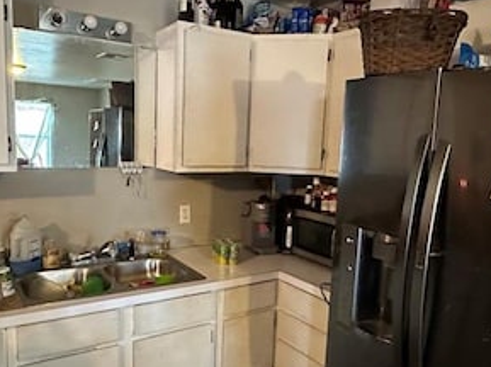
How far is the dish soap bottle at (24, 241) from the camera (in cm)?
201.0
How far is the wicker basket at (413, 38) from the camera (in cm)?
136.7
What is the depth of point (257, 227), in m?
2.566
